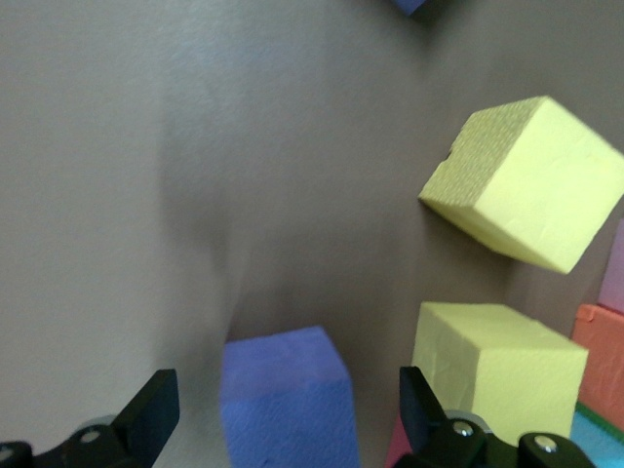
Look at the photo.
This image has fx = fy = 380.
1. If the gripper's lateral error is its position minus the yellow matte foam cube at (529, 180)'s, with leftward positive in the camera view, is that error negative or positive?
positive
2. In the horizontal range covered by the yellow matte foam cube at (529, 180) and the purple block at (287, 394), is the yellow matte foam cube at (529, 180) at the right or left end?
right
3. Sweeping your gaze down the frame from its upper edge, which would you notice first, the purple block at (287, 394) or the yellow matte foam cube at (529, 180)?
the yellow matte foam cube
